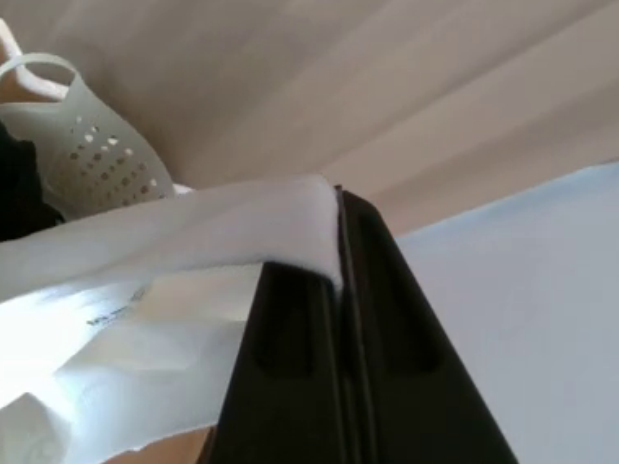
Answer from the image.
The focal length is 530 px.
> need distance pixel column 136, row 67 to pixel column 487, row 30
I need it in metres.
0.659 metres
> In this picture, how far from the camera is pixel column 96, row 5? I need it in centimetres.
95.2 centimetres
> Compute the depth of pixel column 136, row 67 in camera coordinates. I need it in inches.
40.8 inches
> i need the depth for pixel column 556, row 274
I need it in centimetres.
80.5 centimetres
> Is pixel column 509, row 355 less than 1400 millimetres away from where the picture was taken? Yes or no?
yes
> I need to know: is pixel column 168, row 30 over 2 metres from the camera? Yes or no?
no
